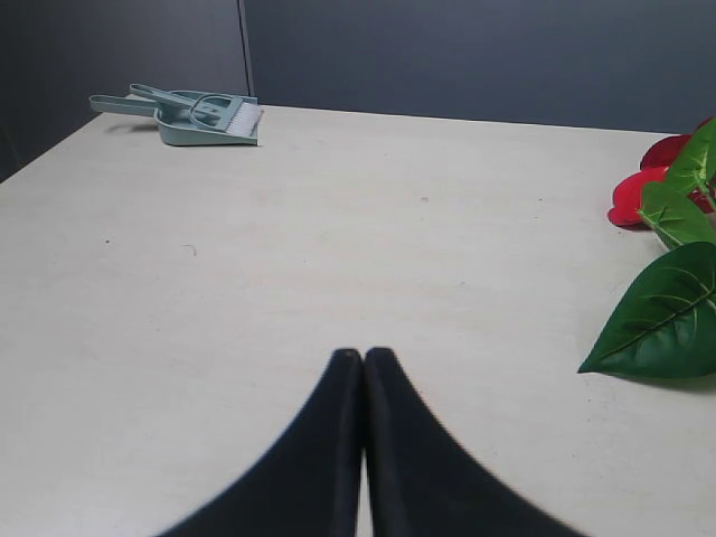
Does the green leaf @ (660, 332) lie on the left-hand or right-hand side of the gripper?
right
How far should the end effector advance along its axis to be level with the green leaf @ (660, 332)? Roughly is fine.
0.19 meters
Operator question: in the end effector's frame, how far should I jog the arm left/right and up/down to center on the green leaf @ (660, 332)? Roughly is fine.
0.18 meters to the right and 0.09 meters down
